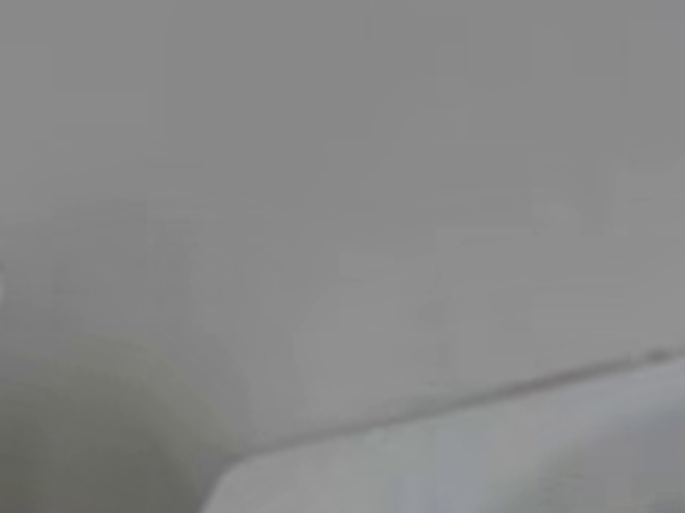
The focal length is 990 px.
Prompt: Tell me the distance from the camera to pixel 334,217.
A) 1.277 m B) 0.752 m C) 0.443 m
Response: B

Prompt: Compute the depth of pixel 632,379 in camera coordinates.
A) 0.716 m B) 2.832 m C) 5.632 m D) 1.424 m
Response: A

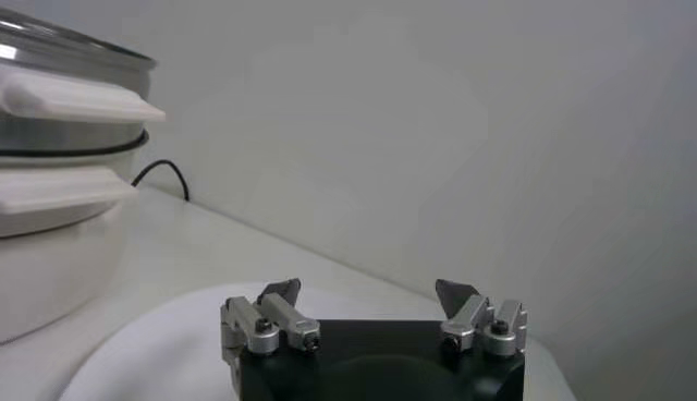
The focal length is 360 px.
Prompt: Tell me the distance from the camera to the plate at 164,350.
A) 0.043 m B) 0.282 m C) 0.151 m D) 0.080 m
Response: B

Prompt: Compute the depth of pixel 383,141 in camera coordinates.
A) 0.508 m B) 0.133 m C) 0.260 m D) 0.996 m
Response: A

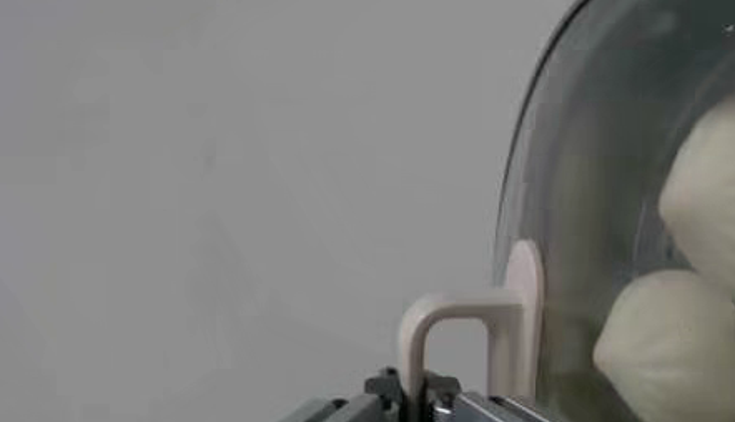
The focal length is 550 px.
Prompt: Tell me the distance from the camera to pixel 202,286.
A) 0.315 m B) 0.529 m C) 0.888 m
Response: B

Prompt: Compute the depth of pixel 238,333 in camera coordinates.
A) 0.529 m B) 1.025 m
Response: A

